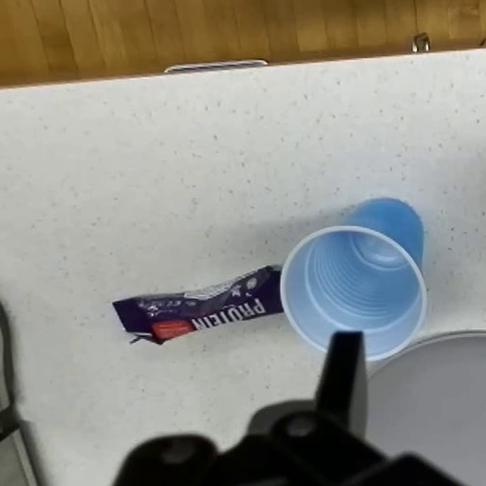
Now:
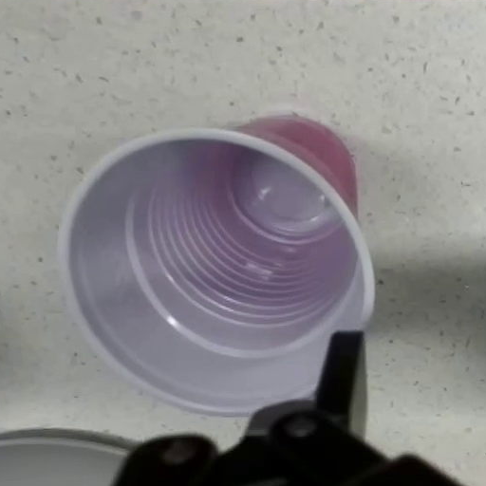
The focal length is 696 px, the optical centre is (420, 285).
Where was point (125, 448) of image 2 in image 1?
out of view
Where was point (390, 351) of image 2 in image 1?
out of view
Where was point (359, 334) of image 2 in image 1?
on the gripper
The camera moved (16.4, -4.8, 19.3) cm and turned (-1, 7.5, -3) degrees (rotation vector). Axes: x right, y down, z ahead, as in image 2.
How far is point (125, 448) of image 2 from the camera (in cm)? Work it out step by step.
In image 1: out of view, so can't triangulate
Estimated depth ≈ 36.9 cm
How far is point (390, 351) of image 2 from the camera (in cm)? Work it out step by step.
In image 1: out of view, so can't triangulate
Estimated depth ≈ 34.7 cm
